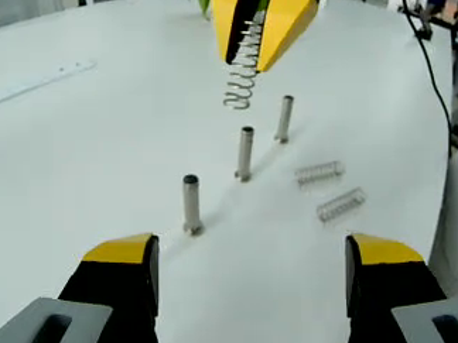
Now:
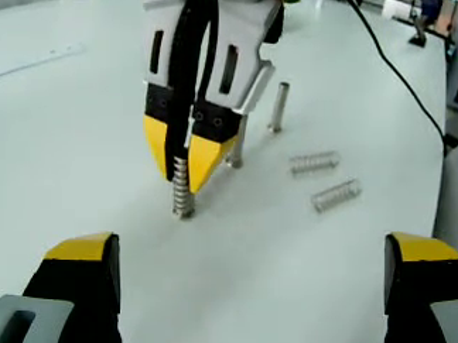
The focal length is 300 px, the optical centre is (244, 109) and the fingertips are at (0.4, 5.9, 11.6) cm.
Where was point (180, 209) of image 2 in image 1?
[189, 226]
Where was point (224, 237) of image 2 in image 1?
[231, 251]
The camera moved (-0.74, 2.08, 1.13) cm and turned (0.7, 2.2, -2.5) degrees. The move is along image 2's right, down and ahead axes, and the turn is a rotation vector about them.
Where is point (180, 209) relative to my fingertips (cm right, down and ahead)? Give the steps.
Match in image 1: (189, 226)
Lens distortion: too large to triangulate
Depth ≈ 21.1 cm
Right of the camera ≈ -4.8 cm
Down from the camera ≈ 7.5 cm
Offset = (right, down, depth) - fingertips = (-4.8, 7.5, 21.1) - (0.4, 5.9, 11.6) = (-5.2, 1.6, 9.5) cm
Would the fingertips close on that exact spot? no
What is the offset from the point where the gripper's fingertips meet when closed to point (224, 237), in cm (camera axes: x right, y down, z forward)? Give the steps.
Match in image 1: (231, 251)
Lens distortion: too large to triangulate
Depth ≈ 20.6 cm
Right of the camera ≈ -1.5 cm
Down from the camera ≈ 9.5 cm
Offset = (right, down, depth) - fingertips = (-1.5, 9.5, 20.6) - (0.4, 5.9, 11.6) = (-1.9, 3.6, 9.0) cm
Would the fingertips close on that exact spot? no
